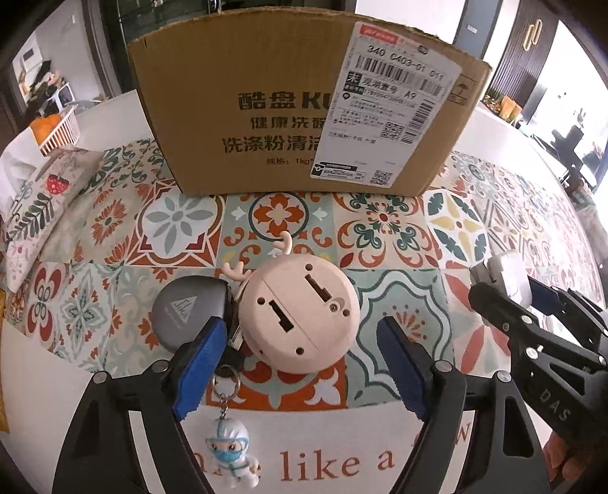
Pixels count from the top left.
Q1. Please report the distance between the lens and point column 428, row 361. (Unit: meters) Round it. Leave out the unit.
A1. 0.07

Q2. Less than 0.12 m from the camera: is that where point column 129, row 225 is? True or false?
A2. false

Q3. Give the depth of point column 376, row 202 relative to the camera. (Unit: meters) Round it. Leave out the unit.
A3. 0.21

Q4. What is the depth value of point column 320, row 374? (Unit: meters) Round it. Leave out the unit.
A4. 0.14

